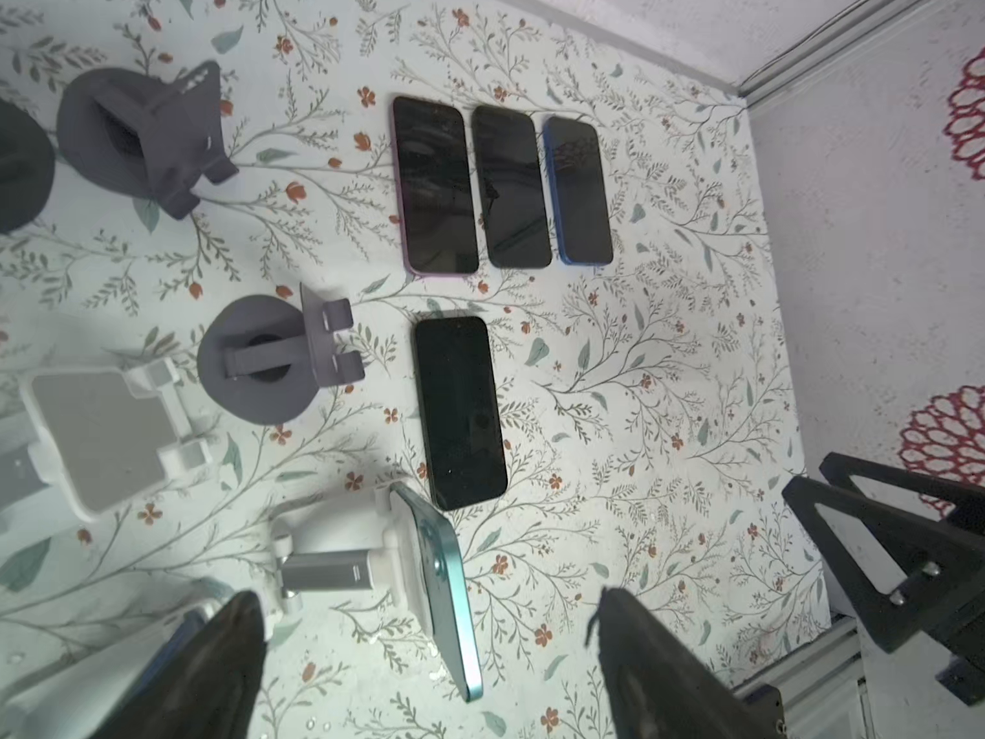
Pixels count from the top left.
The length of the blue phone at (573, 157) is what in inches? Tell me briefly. Looks like 5.8 in.
